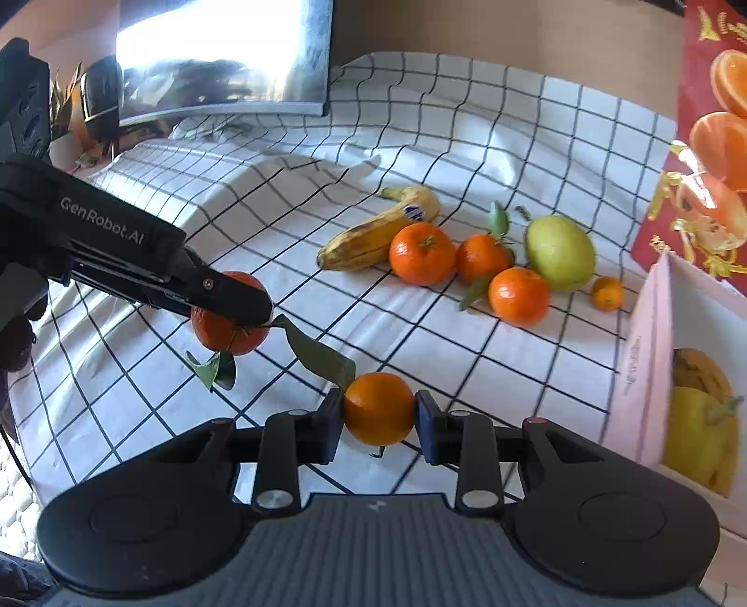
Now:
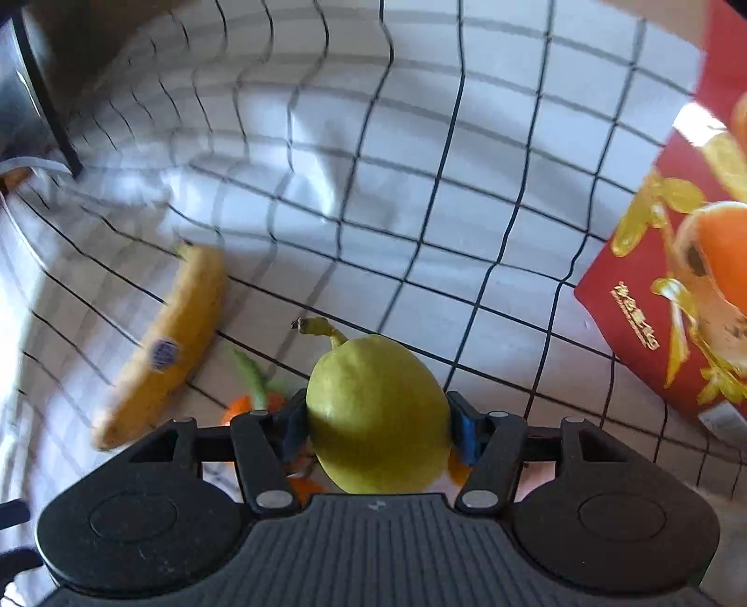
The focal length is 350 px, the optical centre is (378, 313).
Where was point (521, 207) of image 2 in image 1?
[602, 201]
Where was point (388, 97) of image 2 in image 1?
[539, 139]
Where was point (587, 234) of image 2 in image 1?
[634, 220]
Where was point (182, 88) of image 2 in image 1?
[406, 101]
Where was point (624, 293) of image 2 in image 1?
[657, 240]
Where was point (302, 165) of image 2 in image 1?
[493, 158]
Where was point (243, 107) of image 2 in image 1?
[458, 122]
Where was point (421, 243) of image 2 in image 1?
[555, 210]
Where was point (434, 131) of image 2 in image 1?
[562, 159]
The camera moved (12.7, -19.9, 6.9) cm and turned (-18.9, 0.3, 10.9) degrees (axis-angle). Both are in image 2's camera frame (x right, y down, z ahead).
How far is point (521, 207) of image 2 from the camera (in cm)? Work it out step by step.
Same point in image 1: (602, 201)
Lens distortion: too large to triangulate
Depth by eye ~ 17.9 cm
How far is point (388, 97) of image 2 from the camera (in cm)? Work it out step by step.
Same point in image 1: (539, 139)
Lens distortion: too large to triangulate
Depth by eye ~ 17.6 cm
